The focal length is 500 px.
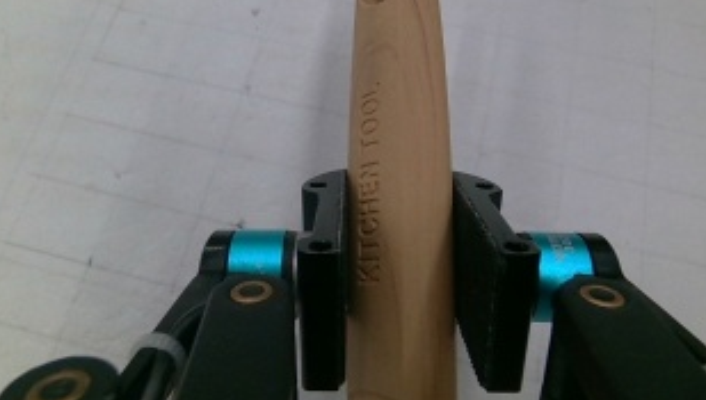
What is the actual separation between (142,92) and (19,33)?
0.046 meters

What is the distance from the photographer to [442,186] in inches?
3.32

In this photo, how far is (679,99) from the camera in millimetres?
148

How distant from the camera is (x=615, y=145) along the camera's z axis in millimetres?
143

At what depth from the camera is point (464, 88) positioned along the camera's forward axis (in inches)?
5.82

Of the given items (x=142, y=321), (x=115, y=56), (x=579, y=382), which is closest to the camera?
(x=579, y=382)

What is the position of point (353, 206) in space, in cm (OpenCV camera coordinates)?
(0.0, 0.1, 8.6)

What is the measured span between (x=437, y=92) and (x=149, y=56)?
0.102 metres

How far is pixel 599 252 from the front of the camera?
0.247 ft

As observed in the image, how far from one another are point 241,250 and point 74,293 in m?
0.077

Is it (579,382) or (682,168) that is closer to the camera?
(579,382)

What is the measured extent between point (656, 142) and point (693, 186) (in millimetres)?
16

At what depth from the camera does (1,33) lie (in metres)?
0.151

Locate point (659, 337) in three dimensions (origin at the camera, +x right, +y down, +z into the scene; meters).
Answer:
(0.037, 0.017, 0.060)

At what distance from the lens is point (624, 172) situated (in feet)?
0.463

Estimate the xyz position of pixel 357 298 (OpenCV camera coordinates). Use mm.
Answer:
(1, 16, 82)

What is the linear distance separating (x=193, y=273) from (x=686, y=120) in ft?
0.486

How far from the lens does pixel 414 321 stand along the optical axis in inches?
3.06

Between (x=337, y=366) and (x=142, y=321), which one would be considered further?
(x=142, y=321)

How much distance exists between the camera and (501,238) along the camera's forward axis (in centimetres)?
7.4

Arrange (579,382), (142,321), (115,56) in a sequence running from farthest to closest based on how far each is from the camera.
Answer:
(115,56)
(142,321)
(579,382)

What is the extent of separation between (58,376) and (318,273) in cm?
3.4

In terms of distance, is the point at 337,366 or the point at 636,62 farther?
the point at 636,62
